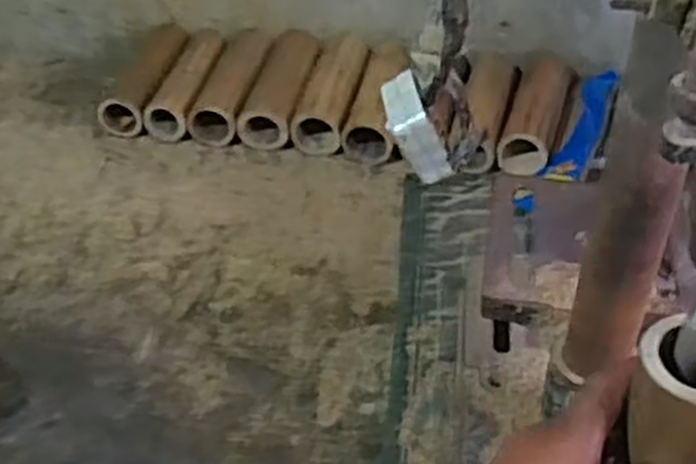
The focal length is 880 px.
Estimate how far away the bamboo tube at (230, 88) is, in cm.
105.0
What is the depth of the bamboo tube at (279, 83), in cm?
104.8
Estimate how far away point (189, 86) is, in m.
1.023
